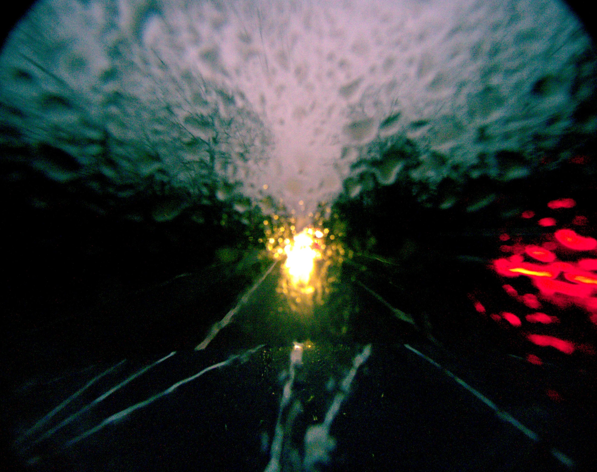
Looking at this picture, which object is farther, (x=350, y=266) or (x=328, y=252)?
(x=328, y=252)

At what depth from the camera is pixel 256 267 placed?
1199 centimetres

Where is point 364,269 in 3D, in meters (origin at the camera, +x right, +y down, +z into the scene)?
(3.20, 1.50, 10.28)

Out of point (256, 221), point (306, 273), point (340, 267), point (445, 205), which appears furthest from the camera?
point (256, 221)

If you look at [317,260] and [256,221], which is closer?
[317,260]

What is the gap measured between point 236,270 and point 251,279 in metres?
3.13

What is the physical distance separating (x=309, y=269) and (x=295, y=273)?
3.67ft

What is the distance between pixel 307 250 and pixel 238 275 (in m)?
15.5

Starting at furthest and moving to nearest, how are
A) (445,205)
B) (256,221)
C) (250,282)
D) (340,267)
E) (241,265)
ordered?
(256,221)
(445,205)
(241,265)
(340,267)
(250,282)

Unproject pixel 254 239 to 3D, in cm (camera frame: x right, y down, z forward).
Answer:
(-939, 21, 4404)

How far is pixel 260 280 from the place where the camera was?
8.22m

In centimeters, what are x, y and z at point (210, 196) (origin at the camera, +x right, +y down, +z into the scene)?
(-1451, -689, 3426)

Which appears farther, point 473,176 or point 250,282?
point 473,176

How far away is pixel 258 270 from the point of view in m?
11.0

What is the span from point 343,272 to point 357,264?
11.1ft

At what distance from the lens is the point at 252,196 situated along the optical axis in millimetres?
45958

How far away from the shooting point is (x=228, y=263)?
14.9 metres

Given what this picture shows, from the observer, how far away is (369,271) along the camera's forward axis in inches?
394

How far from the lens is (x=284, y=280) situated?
8.04 meters

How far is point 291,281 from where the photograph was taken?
26.1 ft

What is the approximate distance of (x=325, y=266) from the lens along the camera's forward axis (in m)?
11.5

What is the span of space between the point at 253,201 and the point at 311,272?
39.0m

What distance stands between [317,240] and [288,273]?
42.0 meters
